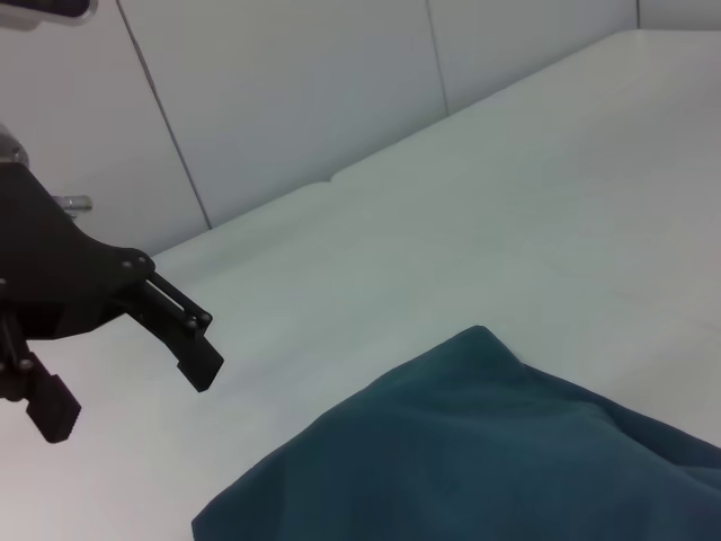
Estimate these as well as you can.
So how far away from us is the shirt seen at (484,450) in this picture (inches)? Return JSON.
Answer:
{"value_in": 16.4}
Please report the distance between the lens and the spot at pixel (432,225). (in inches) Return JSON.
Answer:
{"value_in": 27.5}
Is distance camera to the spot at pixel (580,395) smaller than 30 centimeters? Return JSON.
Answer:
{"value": false}
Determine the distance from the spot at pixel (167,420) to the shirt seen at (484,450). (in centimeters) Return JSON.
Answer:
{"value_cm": 25.8}
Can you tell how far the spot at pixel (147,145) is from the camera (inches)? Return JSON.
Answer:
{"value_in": 32.0}
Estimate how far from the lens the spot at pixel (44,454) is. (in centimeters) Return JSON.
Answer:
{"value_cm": 54.4}
